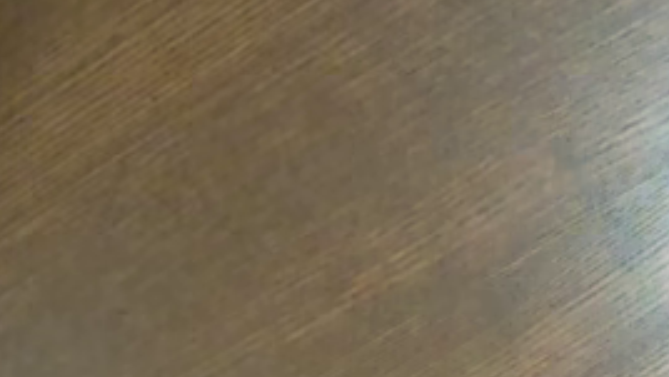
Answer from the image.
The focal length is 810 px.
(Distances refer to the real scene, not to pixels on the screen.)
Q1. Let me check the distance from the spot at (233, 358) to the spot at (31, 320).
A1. Roughly 2.6 inches.

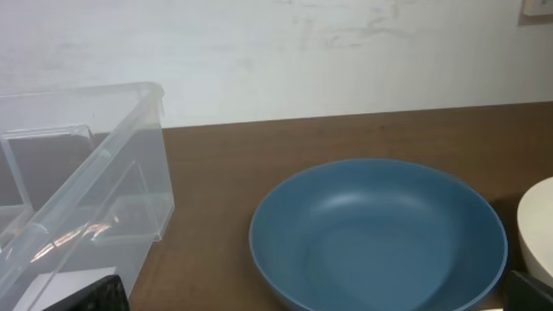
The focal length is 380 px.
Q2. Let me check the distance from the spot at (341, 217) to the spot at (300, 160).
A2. Roughly 5.7 inches.

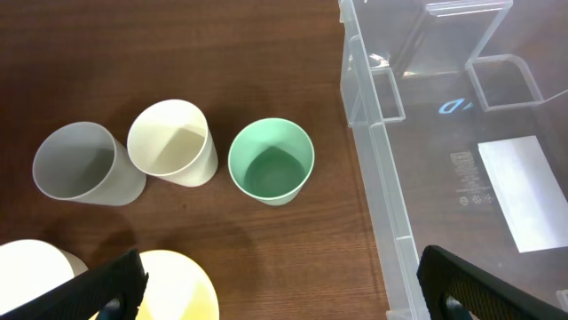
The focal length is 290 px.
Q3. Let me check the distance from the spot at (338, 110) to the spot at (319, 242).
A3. Roughly 6.5 inches.

